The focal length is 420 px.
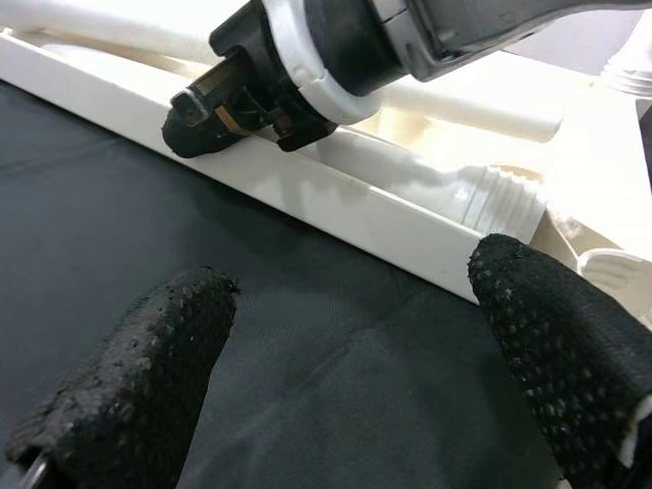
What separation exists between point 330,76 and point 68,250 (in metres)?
0.150

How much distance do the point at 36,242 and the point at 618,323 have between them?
0.231 metres

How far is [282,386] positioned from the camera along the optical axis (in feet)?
0.542

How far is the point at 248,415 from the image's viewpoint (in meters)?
0.155

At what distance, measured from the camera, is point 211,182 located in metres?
0.243

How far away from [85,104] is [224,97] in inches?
5.70

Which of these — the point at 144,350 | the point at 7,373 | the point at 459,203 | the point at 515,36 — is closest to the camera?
the point at 144,350

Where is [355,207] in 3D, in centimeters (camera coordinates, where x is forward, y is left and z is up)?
(20.5, -1.3, 1.8)

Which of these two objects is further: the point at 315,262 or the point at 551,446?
the point at 315,262

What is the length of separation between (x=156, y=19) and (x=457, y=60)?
19.8 cm

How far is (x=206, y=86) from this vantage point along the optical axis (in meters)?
0.162

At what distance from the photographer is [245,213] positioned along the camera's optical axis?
23.0 cm

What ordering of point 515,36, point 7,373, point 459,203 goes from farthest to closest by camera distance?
point 459,203 → point 7,373 → point 515,36

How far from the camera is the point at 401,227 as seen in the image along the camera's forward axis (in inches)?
7.87

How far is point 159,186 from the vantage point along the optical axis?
236 millimetres

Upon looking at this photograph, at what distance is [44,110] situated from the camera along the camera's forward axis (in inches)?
10.63

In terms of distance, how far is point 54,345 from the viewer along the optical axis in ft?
0.538

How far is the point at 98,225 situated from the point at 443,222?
0.174 meters

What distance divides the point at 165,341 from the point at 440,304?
0.164 meters

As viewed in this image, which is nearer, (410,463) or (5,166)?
(410,463)

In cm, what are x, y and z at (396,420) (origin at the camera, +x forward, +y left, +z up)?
(16.2, -2.7, -7.0)

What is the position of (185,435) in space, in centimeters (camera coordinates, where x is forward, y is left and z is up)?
(7.2, 2.5, -3.4)

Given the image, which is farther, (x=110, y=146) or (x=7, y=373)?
(x=110, y=146)
